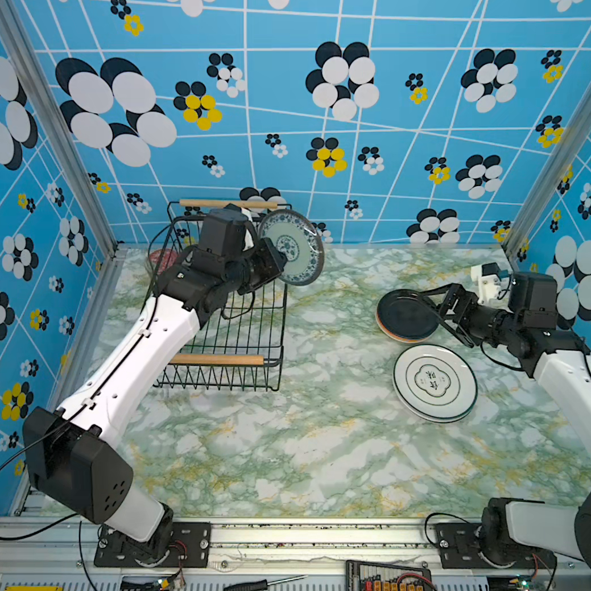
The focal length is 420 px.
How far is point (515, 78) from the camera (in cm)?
89.6
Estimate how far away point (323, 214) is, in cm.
119.5
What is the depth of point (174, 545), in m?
0.745
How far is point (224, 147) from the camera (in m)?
1.028
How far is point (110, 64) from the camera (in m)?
0.870
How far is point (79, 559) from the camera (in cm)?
73.0
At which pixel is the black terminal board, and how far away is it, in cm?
(370, 583), 70.2 cm
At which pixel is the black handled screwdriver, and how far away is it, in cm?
(257, 585), 71.2 cm
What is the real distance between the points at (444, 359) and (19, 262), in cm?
93.9
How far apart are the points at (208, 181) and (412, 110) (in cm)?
52.8
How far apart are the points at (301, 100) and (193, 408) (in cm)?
72.5
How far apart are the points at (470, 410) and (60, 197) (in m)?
1.055
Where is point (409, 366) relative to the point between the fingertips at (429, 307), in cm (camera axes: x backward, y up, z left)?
-12.1, -14.0, 0.2
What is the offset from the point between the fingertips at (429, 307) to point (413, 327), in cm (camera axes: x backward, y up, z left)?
-18.2, -6.0, -2.4
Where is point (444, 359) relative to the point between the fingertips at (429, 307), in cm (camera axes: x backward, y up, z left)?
-12.5, -12.5, -7.8
